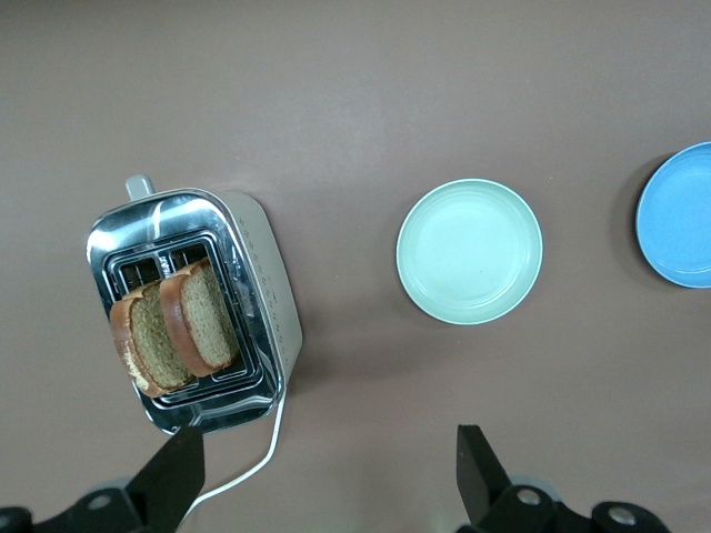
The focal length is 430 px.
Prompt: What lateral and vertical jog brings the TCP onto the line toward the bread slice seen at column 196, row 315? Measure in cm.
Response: Left by 14.2cm / up by 0.0cm.

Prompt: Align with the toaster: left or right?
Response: Left.

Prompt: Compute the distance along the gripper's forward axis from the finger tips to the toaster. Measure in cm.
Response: 25.3cm.

